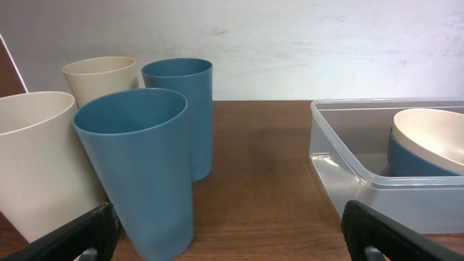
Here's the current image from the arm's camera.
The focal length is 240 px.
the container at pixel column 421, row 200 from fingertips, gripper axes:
0.189 meters to the right, then 0.092 meters down, then 0.108 meters forward
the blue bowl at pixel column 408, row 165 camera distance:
0.304 meters
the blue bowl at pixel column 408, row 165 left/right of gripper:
right
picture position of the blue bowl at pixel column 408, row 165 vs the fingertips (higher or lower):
higher
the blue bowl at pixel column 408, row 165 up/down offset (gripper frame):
0.102 meters down
